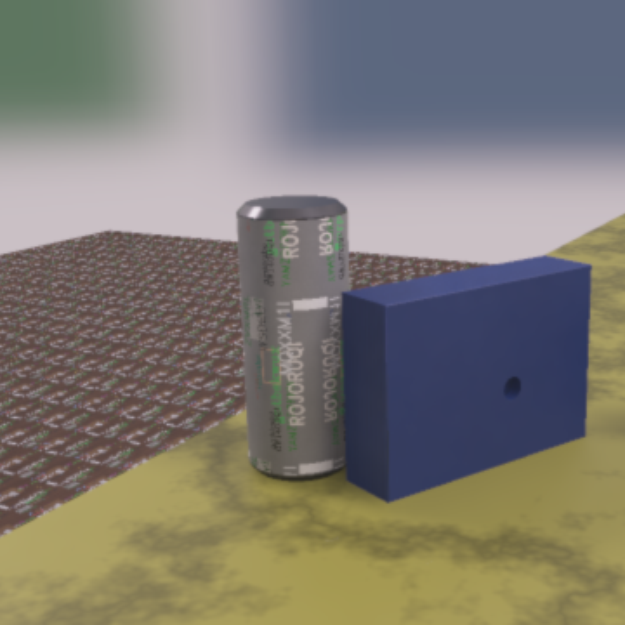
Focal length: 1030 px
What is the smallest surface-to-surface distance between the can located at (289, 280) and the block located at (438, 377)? 0.006 m
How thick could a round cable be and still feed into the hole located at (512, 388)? 0.012 m
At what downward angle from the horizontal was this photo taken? 14°
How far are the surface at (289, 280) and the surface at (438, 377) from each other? 0.083 m
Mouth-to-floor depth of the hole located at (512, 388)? 0.006 m
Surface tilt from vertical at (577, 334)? 0°
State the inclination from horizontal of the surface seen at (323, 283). 90°
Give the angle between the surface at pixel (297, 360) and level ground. 90°
